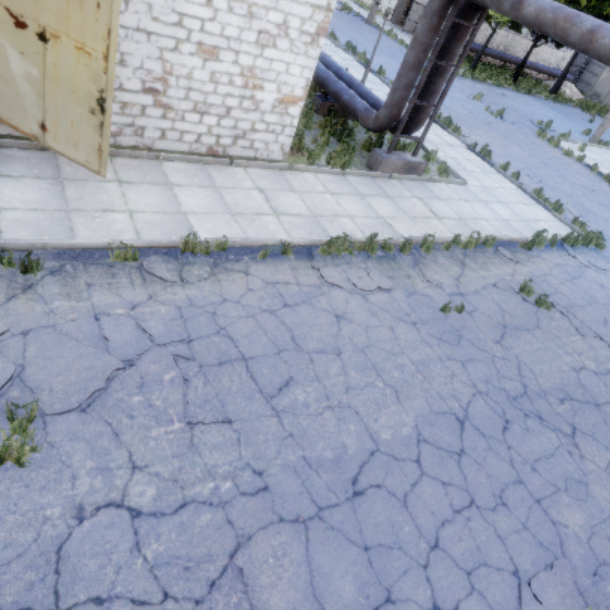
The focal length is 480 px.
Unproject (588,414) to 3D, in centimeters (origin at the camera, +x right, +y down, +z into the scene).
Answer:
(513, 197, 861)

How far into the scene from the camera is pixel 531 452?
7474 millimetres

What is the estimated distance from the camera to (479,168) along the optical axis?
57.3ft

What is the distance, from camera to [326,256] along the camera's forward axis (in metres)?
9.67

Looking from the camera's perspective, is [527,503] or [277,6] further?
[277,6]

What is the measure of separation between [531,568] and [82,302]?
683 cm

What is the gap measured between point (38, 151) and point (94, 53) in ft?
9.38

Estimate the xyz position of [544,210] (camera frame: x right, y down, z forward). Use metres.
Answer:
(8.38, -3.32, 16.32)

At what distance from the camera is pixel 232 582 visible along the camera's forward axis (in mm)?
4828

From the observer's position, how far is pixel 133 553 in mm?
4775

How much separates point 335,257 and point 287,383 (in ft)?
11.8

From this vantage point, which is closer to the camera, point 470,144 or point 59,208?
point 59,208

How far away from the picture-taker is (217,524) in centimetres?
522

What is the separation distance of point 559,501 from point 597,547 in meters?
0.67

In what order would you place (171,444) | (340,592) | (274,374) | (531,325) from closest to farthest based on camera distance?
(340,592) < (171,444) < (274,374) < (531,325)

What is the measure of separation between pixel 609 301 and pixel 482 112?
1613 cm

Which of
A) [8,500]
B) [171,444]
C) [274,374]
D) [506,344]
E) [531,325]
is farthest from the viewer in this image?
[531,325]

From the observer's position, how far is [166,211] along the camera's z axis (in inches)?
358

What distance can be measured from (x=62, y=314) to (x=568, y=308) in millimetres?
10746

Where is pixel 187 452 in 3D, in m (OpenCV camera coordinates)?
(-1.36, 1.70, 5.70)

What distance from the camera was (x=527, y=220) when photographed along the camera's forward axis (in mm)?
14987

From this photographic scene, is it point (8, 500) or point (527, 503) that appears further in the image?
point (527, 503)

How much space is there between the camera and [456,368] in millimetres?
8394
